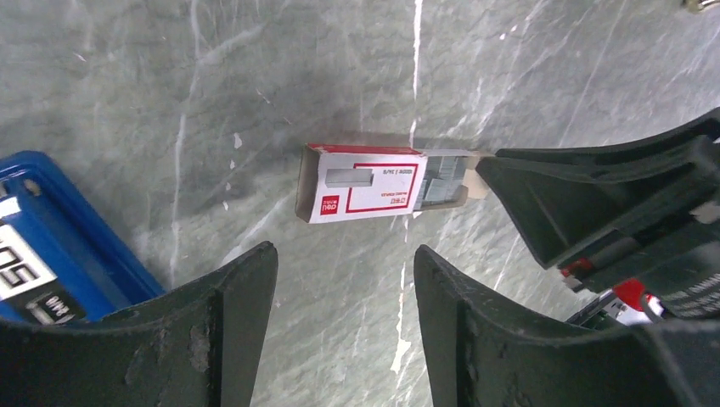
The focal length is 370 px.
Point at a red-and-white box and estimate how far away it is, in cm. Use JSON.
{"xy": [361, 180], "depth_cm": 18.6}
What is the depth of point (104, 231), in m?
0.140
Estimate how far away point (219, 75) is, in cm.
14.7
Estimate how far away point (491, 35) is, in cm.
21.9
